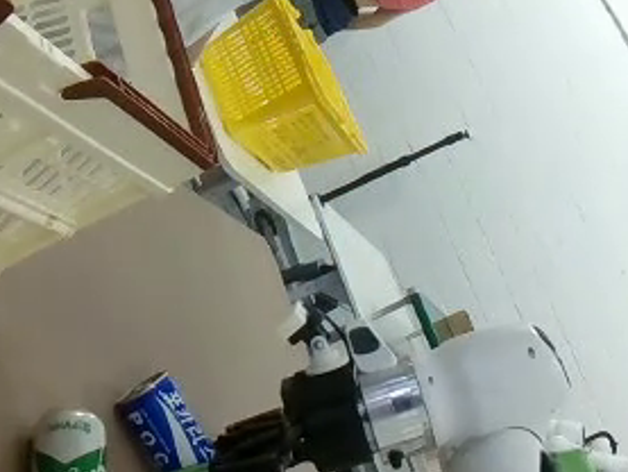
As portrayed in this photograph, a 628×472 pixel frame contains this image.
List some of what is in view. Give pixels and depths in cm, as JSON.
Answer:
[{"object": "green can", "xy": [62, 470], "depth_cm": 50.7}]

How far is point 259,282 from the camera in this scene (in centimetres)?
125.7

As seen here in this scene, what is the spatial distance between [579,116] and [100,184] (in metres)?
4.368

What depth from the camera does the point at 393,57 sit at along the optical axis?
4.988 m

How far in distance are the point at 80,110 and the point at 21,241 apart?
156 millimetres

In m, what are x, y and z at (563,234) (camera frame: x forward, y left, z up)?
(4.444, -1.391, 0.008)

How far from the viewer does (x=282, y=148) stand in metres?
1.652

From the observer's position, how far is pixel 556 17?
4.623 m

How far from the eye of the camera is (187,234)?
1.040m

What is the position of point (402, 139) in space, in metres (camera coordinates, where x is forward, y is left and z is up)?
(4.898, -0.532, 0.579)

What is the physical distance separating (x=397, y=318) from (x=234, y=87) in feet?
6.046

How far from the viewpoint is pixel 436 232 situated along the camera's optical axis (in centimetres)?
473.5

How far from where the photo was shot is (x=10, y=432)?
1.752 ft

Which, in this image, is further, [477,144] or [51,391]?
[477,144]

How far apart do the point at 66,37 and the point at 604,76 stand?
14.272 ft

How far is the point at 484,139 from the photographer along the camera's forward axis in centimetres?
470.2

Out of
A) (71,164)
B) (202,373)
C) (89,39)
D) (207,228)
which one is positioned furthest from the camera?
(207,228)

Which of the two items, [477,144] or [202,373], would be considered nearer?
[202,373]
